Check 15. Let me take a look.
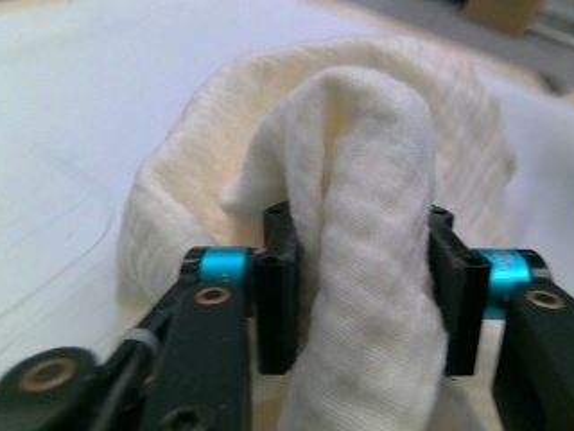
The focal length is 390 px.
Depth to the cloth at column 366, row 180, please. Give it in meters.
0.082 meters
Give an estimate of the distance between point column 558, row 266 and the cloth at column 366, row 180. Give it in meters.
0.162 meters
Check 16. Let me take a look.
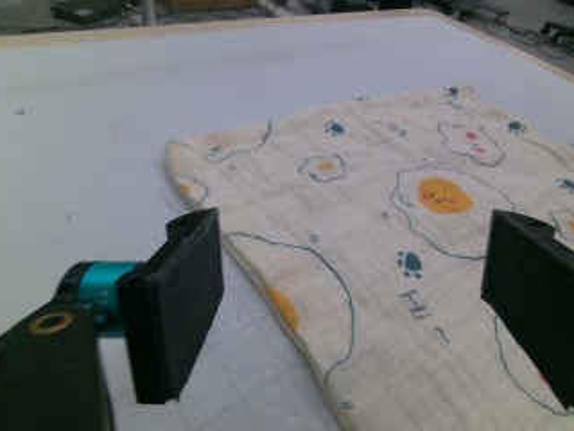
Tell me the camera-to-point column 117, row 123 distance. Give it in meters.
0.252 meters
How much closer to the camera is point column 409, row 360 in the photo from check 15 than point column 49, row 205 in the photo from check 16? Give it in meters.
0.125 meters
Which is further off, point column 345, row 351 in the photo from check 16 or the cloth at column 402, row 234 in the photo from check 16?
the cloth at column 402, row 234 in the photo from check 16
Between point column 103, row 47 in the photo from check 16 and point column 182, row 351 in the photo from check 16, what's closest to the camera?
point column 182, row 351 in the photo from check 16
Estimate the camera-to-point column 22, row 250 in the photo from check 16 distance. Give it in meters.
0.175 meters
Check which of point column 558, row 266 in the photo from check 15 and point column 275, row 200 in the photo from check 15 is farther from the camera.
point column 558, row 266 in the photo from check 15
